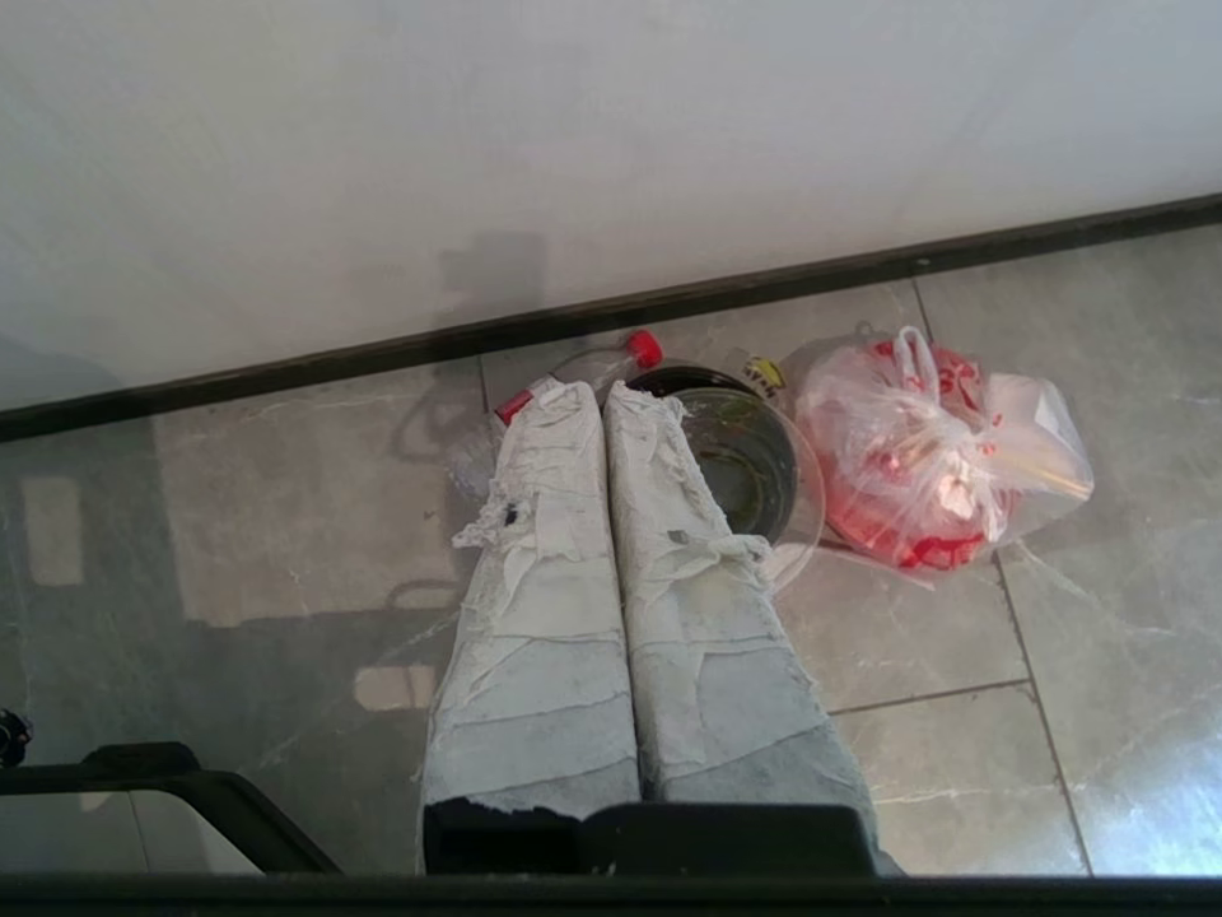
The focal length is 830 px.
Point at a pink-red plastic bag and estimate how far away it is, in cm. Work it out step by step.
Pixel: (946, 441)
Endpoints: (824, 481), (1064, 406)
Apparent size = √((1064 − 824)² + (481 − 406)²) = 251 px
Physical size ≈ 18.9 cm
Depth = focal length × physical size ÷ apparent size = 830 × 18.9 ÷ 251 = 62.5 cm
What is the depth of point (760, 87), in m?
0.48
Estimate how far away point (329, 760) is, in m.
0.68
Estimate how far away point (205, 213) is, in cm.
50.5
